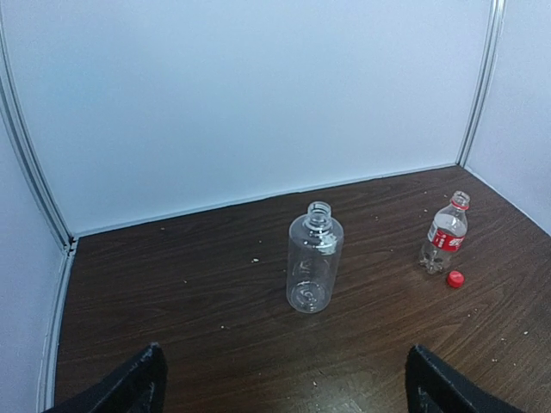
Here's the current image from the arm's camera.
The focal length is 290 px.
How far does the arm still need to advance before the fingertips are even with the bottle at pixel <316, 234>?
23.5 centimetres
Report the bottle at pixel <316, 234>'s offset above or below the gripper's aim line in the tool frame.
7.2 centimetres down
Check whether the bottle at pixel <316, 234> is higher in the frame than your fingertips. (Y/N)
Y
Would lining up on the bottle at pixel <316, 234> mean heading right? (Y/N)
Y
